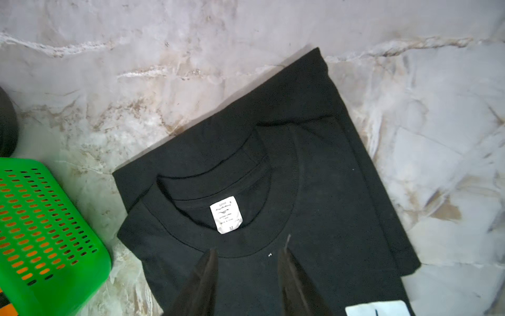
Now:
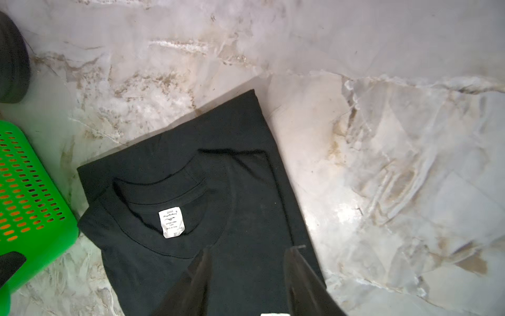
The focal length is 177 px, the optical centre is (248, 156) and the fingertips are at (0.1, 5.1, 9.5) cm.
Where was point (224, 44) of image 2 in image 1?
[180, 63]
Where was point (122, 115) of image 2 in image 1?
[103, 146]
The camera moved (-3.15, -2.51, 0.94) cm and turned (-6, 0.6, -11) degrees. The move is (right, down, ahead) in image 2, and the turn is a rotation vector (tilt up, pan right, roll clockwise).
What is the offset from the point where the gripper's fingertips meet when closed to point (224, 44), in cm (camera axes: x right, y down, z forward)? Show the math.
In image 1: (180, 63)
Lens distortion: small
With the camera's turn undone = (180, 63) rotated by (6, -0.6, 11) degrees = (195, 25)
Shift in x = 195 - 224 = -29 px
Pixels from centre = 195 - 248 = -53 px
Depth = (focal length * move right - pixels from centre * move ahead) / shift = (177 * (-3.15) - (-53) * 0.94) / (-29) = (-557.55 - (-49.82)) / (-29) = -507.73 / (-29) = 17.5 cm
Right of the camera ~ -2.4 cm
Down from the camera ~ -10.3 cm
Offset = (right, down, depth) - fingertips = (-2.4, -10.3, 17.5) - (0.1, 5.1, 9.5) = (-2.5, -15.4, 8.0) cm
Between the fingers? no
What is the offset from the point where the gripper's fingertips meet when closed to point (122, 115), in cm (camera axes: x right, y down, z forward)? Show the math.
In image 1: (103, 146)
Lens distortion: small
With the camera's turn undone = (103, 146) rotated by (6, -0.6, 11) degrees = (103, 99)
Shift in x = 103 - 122 = -19 px
Pixels from centre = 103 - 248 = -145 px
Depth = (focal length * move right - pixels from centre * move ahead) / shift = (177 * (-3.15) - (-145) * 0.94) / (-19) = (-557.55 - (-136.3)) / (-19) = -421.25 / (-19) = 22.2 cm
Right of the camera ~ -15.8 cm
Down from the camera ~ -4.8 cm
Offset = (right, down, depth) - fingertips = (-15.8, -4.8, 22.2) - (0.1, 5.1, 9.5) = (-15.9, -9.9, 12.7) cm
Between the fingers? no
